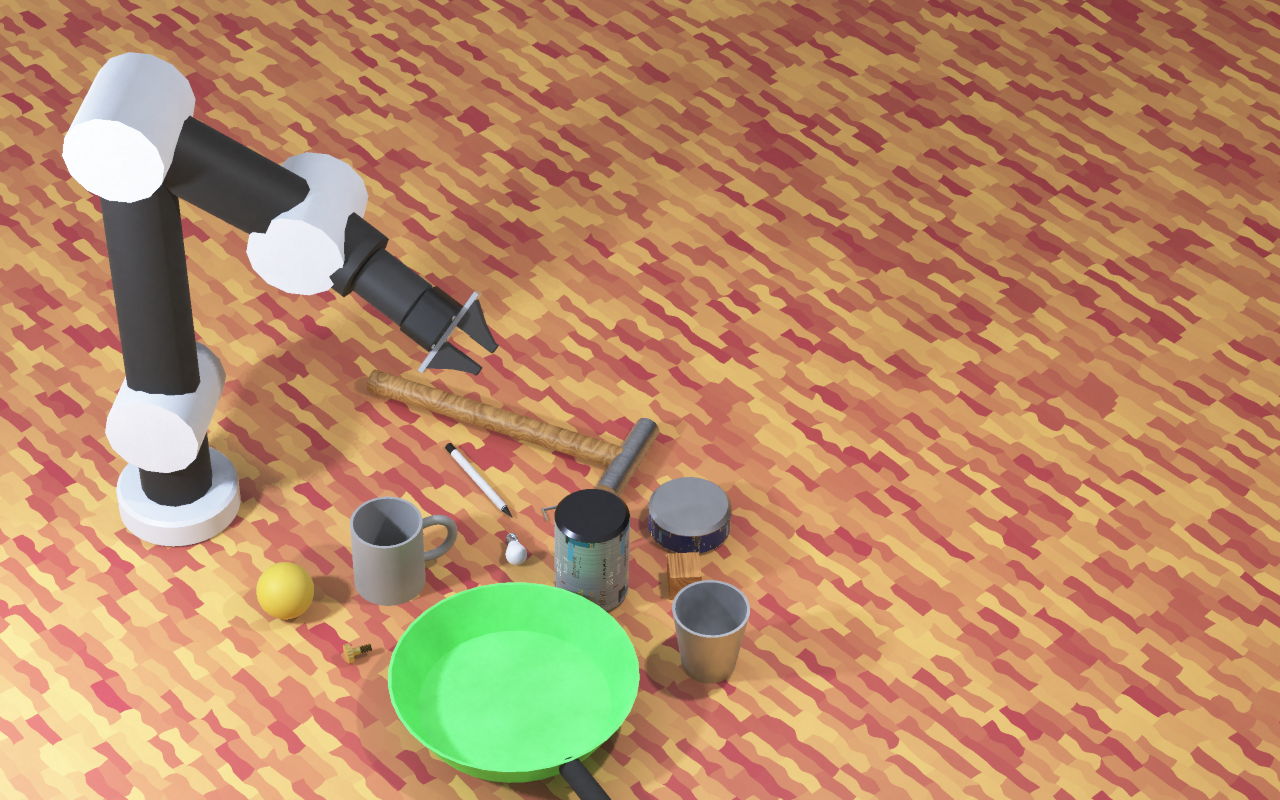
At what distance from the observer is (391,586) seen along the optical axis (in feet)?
9.115

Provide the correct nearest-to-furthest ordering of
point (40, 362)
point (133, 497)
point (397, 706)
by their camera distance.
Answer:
point (397, 706), point (133, 497), point (40, 362)

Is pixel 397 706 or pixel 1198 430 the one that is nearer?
pixel 397 706

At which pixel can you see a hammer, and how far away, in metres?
[528, 428], 2.954 metres

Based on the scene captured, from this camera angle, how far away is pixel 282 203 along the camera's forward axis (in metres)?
2.635

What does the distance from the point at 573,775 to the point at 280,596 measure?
366mm

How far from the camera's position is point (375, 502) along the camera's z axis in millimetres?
2791

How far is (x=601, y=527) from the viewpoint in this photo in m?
2.727

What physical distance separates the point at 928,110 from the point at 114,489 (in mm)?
1116

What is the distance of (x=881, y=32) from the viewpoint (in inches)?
138.69

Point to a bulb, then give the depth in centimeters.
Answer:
(515,550), 282.6 centimeters

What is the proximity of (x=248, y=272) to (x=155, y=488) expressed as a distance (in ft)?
1.346

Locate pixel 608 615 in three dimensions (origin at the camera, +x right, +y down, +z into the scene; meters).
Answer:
(-0.031, 0.210, 2.731)

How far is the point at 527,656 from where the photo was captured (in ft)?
9.007

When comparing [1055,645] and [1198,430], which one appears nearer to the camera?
[1055,645]

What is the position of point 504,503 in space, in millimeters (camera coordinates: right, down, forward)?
(-140, 107, 2893)

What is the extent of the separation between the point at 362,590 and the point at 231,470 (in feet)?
0.672

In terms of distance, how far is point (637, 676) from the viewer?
105.28 inches

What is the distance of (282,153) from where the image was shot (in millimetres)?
3326
